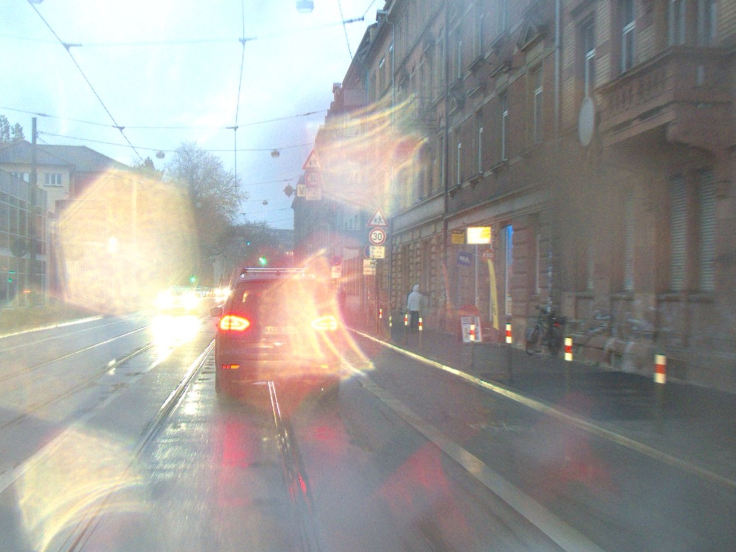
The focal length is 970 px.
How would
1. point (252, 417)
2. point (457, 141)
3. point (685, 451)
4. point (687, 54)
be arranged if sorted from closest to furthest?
1. point (685, 451)
2. point (252, 417)
3. point (687, 54)
4. point (457, 141)

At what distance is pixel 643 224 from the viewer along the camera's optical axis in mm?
18160

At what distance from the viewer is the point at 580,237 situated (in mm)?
21702

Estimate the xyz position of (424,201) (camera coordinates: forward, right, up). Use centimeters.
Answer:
(3532, 205, 258)

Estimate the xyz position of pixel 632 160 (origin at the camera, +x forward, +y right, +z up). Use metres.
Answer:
(17.53, 4.65, 1.94)

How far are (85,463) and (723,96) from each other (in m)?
11.0

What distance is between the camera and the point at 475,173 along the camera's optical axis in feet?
103

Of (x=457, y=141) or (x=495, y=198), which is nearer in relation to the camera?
(x=495, y=198)

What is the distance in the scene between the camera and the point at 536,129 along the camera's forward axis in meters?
25.3

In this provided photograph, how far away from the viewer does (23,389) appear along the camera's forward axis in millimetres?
13537

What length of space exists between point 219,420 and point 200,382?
56cm

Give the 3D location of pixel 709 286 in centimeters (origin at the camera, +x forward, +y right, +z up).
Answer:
(1621, 552, -16)

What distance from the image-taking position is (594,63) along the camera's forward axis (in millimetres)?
21715

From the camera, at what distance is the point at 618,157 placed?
1754 centimetres

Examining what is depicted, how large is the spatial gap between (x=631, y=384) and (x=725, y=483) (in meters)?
2.48

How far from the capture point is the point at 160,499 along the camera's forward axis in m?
6.89

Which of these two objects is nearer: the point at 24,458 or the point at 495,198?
the point at 24,458

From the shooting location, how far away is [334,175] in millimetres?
35290

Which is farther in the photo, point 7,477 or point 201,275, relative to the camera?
point 201,275

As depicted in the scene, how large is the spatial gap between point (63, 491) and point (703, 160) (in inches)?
478

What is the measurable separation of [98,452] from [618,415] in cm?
571

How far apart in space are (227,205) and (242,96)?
3742 mm

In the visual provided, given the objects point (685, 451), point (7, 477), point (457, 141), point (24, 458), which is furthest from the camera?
point (457, 141)
